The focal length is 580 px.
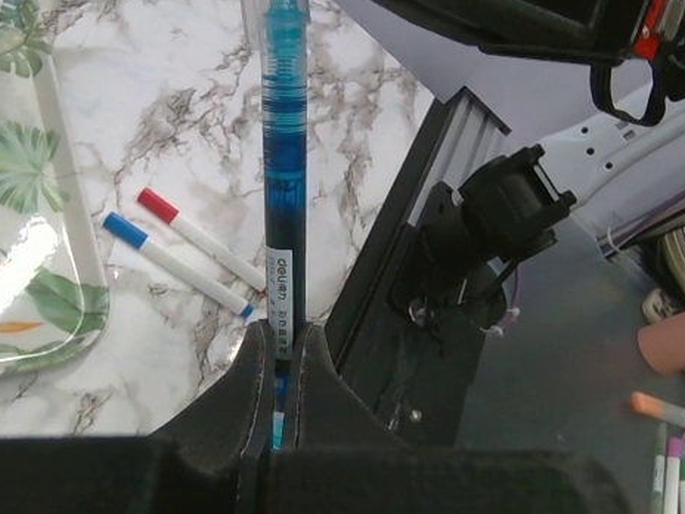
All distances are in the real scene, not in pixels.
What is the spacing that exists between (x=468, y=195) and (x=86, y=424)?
354 millimetres

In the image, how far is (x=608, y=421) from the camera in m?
0.646

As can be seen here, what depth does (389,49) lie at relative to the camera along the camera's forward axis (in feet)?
2.539

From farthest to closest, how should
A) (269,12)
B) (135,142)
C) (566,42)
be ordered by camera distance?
(135,142), (566,42), (269,12)

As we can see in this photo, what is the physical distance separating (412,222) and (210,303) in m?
0.259

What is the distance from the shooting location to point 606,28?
133mm

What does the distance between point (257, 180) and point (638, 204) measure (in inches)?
22.45

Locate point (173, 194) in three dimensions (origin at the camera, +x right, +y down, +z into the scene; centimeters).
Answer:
(-13.1, -4.9, 44.2)

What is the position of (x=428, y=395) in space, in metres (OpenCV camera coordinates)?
(0.074, 0.119, 0.501)

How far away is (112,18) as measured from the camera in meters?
0.487

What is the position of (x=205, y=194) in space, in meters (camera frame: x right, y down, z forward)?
(-0.110, -0.050, 0.461)

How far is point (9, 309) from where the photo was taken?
32.9cm

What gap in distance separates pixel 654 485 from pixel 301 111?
685 mm

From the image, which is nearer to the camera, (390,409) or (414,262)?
(390,409)

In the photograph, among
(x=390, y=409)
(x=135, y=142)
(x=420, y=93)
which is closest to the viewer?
(x=135, y=142)

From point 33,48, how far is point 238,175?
0.180m

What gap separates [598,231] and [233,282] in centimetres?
60.3

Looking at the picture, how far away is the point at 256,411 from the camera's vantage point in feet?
0.286

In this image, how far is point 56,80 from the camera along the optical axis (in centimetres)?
40.4

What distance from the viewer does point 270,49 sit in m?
0.114

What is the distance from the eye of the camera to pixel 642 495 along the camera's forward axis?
62.1 cm

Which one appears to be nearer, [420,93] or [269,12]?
[269,12]

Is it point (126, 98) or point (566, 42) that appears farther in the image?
point (126, 98)
